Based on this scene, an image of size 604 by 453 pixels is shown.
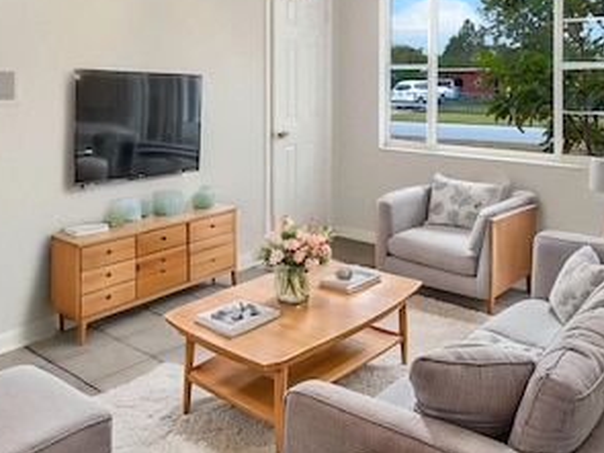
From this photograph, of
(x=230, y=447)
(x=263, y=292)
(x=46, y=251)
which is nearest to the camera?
(x=230, y=447)

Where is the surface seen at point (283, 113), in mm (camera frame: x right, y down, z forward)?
(-130, -948, 5503)

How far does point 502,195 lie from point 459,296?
0.82 metres

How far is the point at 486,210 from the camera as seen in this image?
13.9 feet

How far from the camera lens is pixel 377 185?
19.3 feet

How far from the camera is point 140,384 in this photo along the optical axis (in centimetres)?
335

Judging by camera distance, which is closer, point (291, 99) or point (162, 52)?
point (162, 52)

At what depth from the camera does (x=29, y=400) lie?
2171 millimetres

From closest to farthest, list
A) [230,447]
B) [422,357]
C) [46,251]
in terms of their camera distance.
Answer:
[422,357], [230,447], [46,251]

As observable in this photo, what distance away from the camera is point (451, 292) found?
4.41 metres

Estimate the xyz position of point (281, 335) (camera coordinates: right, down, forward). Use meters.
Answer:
(-0.07, 0.46, 2.83)

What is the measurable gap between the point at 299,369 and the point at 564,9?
11.0 feet

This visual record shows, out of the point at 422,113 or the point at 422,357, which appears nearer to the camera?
the point at 422,357

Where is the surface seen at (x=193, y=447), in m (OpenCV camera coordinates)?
(-0.42, 0.88, 2.76)

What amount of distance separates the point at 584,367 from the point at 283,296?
179 centimetres

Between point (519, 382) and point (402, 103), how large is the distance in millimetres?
4410

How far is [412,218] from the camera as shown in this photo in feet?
15.7

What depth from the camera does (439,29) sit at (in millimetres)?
5389

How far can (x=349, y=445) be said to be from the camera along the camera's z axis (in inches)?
70.2

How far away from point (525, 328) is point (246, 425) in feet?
4.16

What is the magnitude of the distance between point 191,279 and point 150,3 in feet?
6.01

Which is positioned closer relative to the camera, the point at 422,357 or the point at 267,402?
the point at 422,357

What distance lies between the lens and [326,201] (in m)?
6.14
